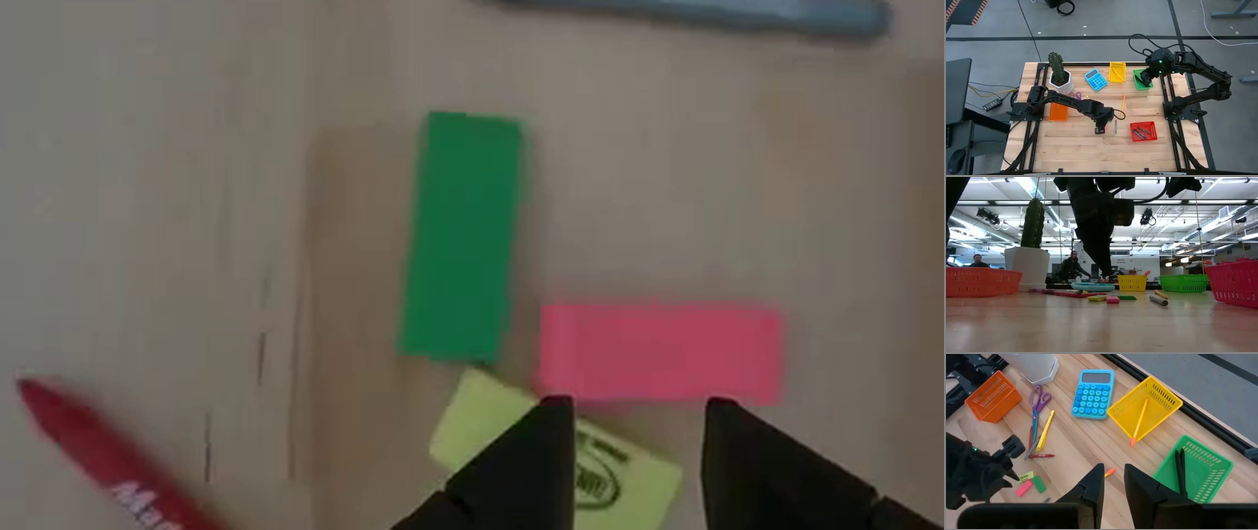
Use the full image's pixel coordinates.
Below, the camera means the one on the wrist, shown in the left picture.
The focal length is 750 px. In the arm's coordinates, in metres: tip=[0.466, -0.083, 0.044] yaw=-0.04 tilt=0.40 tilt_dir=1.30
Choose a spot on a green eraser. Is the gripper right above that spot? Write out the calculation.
Green eraser: at (462, 237)
Going straight down, the gripper lands at: (610, 413)
Error right in the picture ≈ -0.029 m
Error up in the picture ≈ 0.035 m
Picture right, in the arm's axes = (cos(yaw), sin(yaw)) = (cos(-0.04), sin(-0.04)) = (0.999, -0.040)
Picture up, in the arm's axes = (-sin(yaw), cos(yaw)) = (0.040, 0.999)
Move = error right * picture right + error up * picture up = -0.029 * (0.999, -0.040) + 0.035 * (0.040, 0.999) = (-0.028, 0.036) m
New position = tip + move = (0.466, -0.083) + (-0.028, 0.036) = (0.438, -0.047) m
Distance to move = sqrt((-0.028)^2 + 0.036^2) = 0.046 m
Lined up (within 0.02 m)? 0.046 >= 0.02, so no
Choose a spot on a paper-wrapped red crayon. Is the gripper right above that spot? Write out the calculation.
Paper-wrapped red crayon: at (125, 480)
Going straight down, the gripper lands at: (610, 413)
Error right in the picture ≈ -0.094 m
Error up in the picture ≈ -0.012 m
Picture right, in the arm's axes = (cos(yaw), sin(yaw)) = (cos(-0.04), sin(-0.04)) = (0.999, -0.040)
Picture up, in the arm's axes = (-sin(yaw), cos(yaw)) = (0.040, 0.999)
Move = error right * picture right + error up * picture up = -0.094 * (0.999, -0.040) + (-0.012) * (0.040, 0.999) = (-0.094, -0.008) m
New position = tip + move = (0.466, -0.083) + (-0.094, -0.008) = (0.372, -0.091) m
Distance to move = sqrt((-0.094)^2 + (-0.008)^2) = 0.094 m
Lined up (within 0.02 m)? 0.094 >= 0.02, so no
